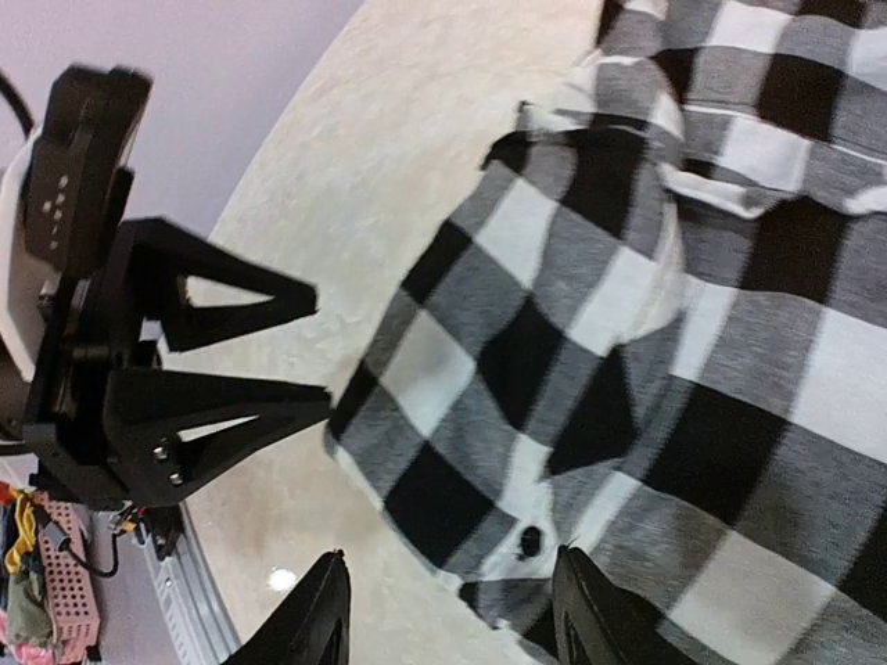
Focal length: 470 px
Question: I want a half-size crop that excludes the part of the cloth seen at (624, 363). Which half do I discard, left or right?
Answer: right

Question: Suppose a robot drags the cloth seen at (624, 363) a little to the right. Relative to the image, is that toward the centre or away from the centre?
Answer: away from the centre

